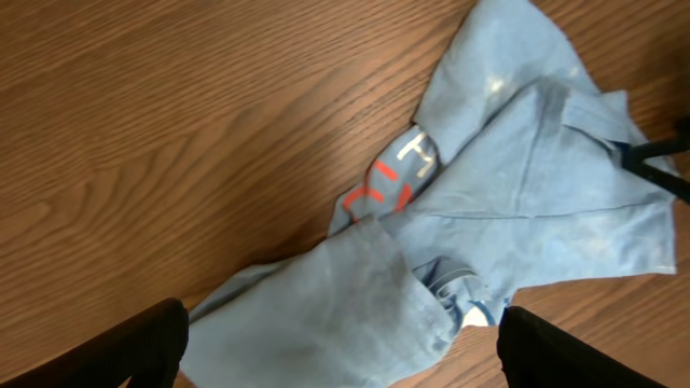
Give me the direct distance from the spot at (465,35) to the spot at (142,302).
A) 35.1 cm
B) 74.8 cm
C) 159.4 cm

A) 35.1 cm

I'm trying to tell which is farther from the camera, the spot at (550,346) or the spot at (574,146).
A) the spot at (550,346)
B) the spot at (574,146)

B) the spot at (574,146)

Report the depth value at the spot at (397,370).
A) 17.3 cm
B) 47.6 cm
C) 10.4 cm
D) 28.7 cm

D) 28.7 cm

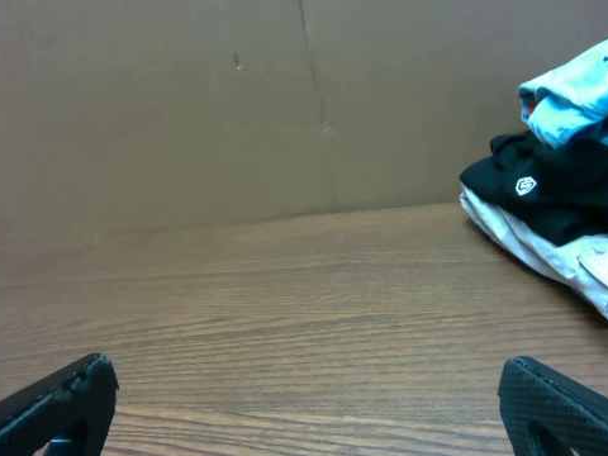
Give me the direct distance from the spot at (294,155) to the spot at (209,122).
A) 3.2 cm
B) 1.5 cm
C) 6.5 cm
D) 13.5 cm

D) 13.5 cm

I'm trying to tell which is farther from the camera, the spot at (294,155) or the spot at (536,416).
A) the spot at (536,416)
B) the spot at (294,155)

B) the spot at (294,155)

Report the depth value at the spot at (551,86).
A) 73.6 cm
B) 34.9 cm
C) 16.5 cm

B) 34.9 cm

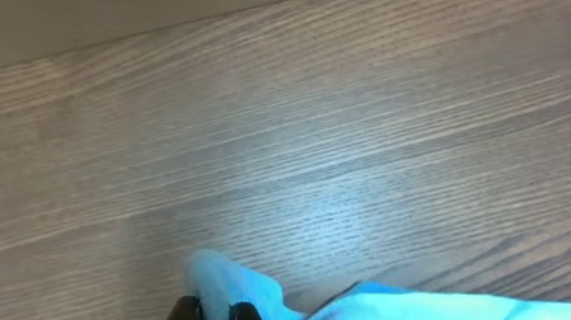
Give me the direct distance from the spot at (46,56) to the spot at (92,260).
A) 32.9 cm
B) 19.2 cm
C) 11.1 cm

B) 19.2 cm

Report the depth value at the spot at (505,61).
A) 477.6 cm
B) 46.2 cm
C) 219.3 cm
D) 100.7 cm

B) 46.2 cm

